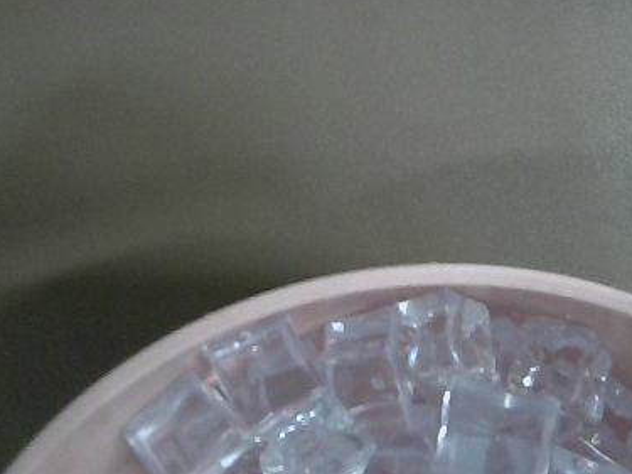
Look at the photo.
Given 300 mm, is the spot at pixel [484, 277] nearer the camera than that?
Yes.
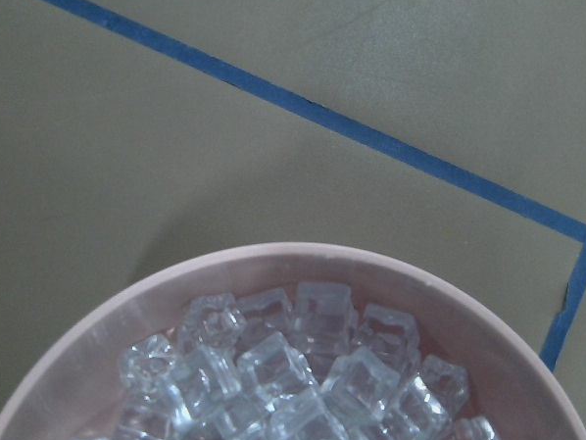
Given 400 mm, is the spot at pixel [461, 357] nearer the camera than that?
Yes.
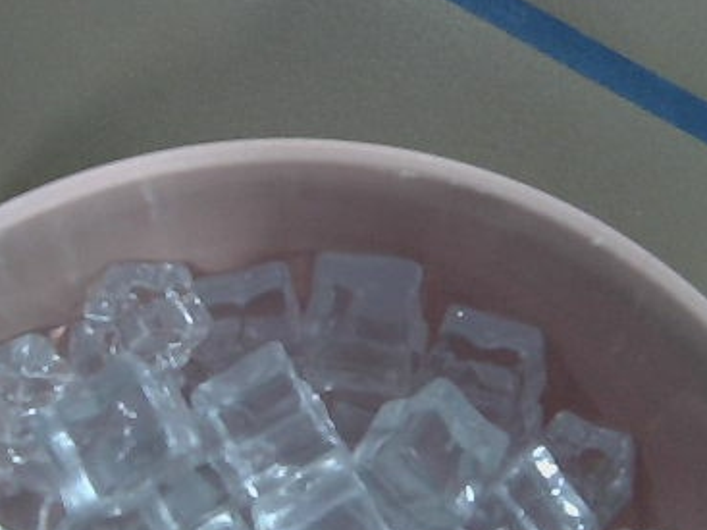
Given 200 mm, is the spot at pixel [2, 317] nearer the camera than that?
Yes.
